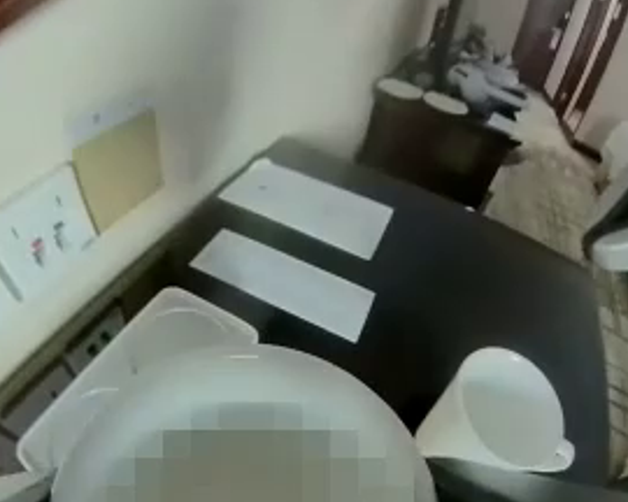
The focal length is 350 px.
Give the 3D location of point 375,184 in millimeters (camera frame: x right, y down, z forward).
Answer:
(95, -101, 547)

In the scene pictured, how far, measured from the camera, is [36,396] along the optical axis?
0.754ft

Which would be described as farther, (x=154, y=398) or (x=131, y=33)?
(x=131, y=33)

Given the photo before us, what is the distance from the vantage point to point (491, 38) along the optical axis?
3241 mm

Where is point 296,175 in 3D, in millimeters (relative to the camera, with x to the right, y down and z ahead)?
(-24, -113, 524)

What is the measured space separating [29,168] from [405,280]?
38.7cm

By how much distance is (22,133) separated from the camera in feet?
0.622

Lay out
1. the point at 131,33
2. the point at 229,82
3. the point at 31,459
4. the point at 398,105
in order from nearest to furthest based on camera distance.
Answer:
1. the point at 31,459
2. the point at 131,33
3. the point at 229,82
4. the point at 398,105

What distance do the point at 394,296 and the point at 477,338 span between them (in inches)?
4.05

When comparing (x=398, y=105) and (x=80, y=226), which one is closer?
(x=80, y=226)

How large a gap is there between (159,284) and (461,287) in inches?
13.78

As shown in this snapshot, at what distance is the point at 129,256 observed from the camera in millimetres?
350

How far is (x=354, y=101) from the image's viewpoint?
3.184ft

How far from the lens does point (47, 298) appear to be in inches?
10.13

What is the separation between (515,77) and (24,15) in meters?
1.576

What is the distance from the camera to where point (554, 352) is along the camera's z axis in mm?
382

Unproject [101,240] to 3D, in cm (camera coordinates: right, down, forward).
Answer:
(-20.5, -1.4, 30.2)

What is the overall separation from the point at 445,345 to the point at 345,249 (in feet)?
0.512

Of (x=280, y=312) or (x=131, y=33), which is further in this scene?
(x=280, y=312)

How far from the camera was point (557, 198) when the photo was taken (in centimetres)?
222.1

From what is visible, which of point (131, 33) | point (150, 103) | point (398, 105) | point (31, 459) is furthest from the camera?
point (398, 105)

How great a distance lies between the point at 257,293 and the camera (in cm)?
35.5

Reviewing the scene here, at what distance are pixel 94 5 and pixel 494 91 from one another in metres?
1.213
